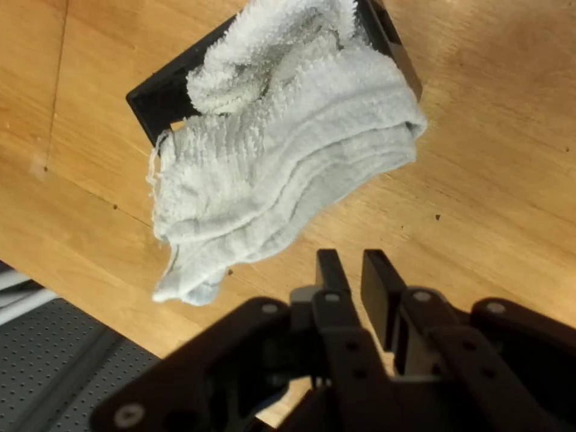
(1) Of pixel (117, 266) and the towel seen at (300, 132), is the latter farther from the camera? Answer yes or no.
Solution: no
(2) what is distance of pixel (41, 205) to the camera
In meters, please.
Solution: 0.469m
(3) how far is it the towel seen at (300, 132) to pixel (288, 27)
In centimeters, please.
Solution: 5.3cm
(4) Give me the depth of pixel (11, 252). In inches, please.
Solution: 20.0in
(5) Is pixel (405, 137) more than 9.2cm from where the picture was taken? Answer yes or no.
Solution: yes
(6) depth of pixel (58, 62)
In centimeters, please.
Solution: 40.2cm
